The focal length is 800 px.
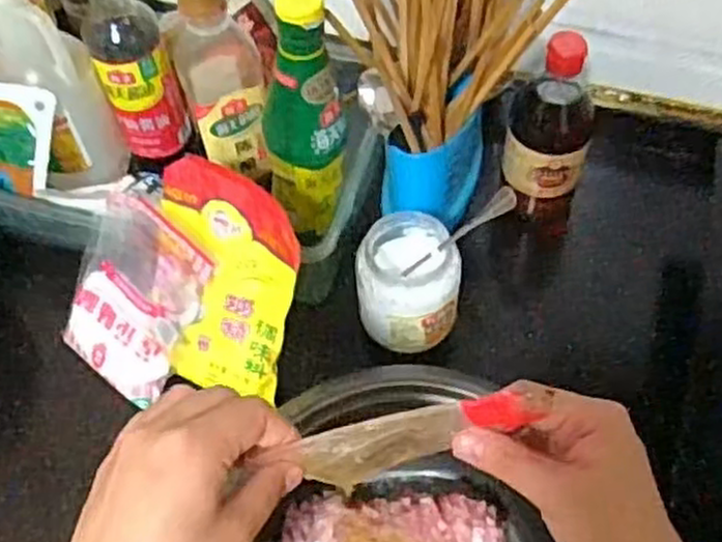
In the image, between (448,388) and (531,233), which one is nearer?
(448,388)

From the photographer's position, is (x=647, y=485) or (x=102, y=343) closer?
(x=647, y=485)

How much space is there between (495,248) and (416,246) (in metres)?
0.21

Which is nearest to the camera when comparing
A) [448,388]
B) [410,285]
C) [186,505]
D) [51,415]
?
[186,505]

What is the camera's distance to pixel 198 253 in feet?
2.01

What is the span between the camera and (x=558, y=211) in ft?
2.62

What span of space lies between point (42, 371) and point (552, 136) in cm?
52.1

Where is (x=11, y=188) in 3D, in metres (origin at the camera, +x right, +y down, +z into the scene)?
(-0.295, -0.070, 0.699)

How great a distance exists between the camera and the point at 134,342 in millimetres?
660

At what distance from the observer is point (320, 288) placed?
0.75 meters

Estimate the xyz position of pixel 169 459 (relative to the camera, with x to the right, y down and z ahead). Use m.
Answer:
(-0.073, 0.072, 0.309)

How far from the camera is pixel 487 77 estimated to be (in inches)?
24.32

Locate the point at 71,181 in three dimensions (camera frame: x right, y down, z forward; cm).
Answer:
(-26.4, -8.2, 75.3)

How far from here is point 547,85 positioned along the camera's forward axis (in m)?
0.65

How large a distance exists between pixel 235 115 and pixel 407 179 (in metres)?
0.15

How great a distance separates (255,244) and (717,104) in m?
0.50

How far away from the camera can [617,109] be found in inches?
31.08

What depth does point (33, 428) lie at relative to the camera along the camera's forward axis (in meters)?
0.77

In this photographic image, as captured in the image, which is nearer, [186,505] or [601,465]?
[186,505]

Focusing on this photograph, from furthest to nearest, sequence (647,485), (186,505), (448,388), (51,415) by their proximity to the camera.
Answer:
1. (51,415)
2. (448,388)
3. (647,485)
4. (186,505)

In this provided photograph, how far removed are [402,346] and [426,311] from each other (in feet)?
0.15

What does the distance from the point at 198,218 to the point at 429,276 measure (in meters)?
0.18

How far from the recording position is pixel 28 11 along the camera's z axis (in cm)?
64.3
